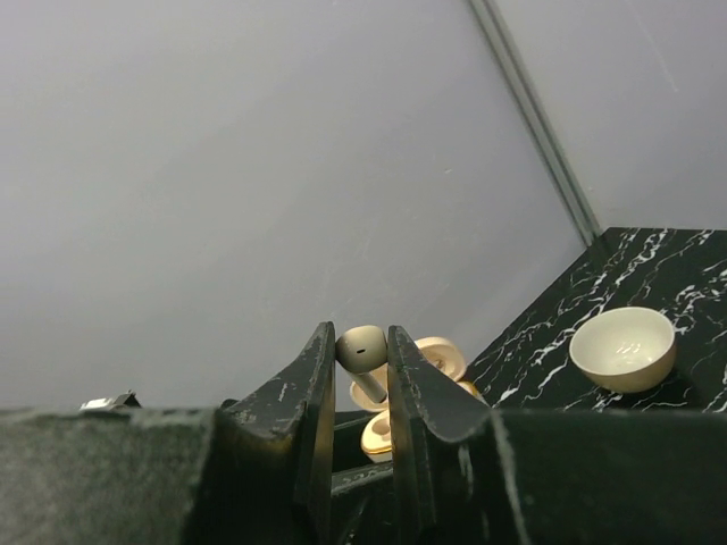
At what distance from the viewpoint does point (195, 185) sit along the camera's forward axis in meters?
0.60

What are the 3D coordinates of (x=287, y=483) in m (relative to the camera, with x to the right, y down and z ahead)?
(-0.010, 0.025, 0.053)

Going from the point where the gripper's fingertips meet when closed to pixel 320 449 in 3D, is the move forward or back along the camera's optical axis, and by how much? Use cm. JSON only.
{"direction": "back", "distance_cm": 7.5}

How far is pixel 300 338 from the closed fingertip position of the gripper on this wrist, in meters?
0.55

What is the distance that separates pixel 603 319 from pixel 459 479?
613 mm

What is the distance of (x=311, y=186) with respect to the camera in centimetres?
66.2

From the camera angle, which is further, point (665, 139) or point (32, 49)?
point (665, 139)

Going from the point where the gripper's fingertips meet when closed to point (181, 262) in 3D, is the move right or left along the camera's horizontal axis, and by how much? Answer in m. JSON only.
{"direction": "left", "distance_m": 0.255}

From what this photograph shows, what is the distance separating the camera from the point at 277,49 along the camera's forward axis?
0.62 meters

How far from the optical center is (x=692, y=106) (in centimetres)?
58.2

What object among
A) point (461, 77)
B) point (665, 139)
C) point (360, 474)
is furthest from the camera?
point (461, 77)

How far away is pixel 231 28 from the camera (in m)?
0.59

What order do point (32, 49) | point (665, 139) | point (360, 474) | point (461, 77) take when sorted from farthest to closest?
1. point (461, 77)
2. point (665, 139)
3. point (32, 49)
4. point (360, 474)

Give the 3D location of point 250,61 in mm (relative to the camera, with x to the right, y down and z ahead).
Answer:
(-161, -296, 607)

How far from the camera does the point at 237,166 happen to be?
62.0 centimetres

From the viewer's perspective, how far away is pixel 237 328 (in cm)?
64.9

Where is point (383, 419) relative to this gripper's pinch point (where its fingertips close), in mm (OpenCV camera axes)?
(8, 41, 40)

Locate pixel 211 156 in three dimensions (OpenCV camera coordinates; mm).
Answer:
(-213, -166, 606)

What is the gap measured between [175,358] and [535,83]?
720mm

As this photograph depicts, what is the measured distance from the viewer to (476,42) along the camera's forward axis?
2.391 feet

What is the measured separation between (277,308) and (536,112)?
55.4 centimetres

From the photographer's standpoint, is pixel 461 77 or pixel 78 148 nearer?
pixel 78 148

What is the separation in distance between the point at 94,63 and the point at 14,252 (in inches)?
9.95

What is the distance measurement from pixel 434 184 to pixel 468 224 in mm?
95

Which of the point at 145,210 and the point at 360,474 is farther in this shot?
the point at 145,210

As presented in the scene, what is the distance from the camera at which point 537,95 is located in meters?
0.76

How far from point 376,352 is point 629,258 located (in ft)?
2.43
